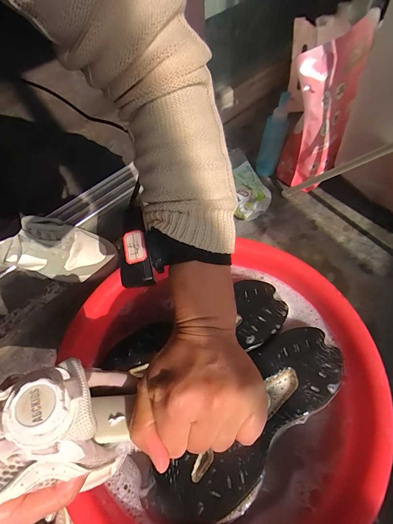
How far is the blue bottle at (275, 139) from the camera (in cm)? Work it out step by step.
Endpoints: (286, 91), (263, 177)
Physical size ~ 17.6 cm
Size in pixels = sqrt((286 - 263)**2 + (177 - 91)**2) = 89 px
Focal length ~ 290 px
Distance from the camera = focal length * physical size / size in pixels = 290 * 17.6 / 89 = 57.3 cm
